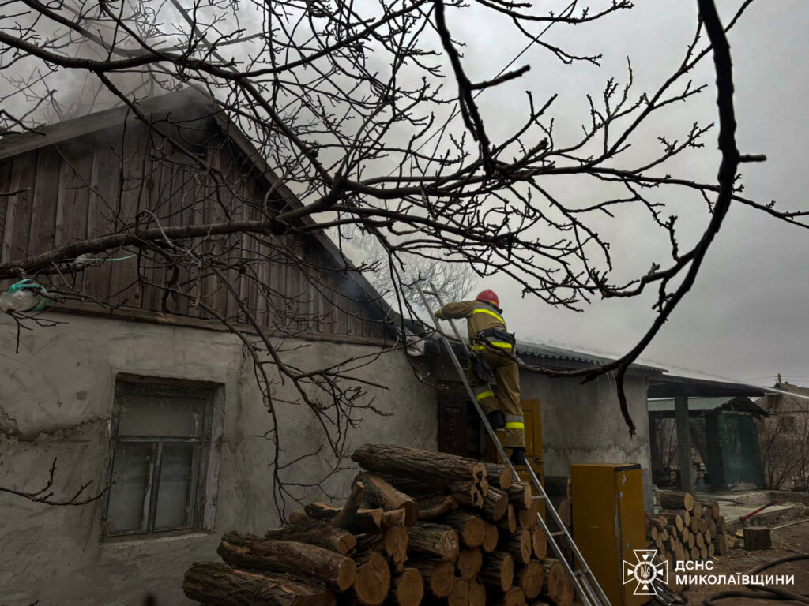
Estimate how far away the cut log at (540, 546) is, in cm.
511.7
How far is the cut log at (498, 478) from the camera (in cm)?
506.6
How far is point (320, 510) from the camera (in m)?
4.95
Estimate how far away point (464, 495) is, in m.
4.72
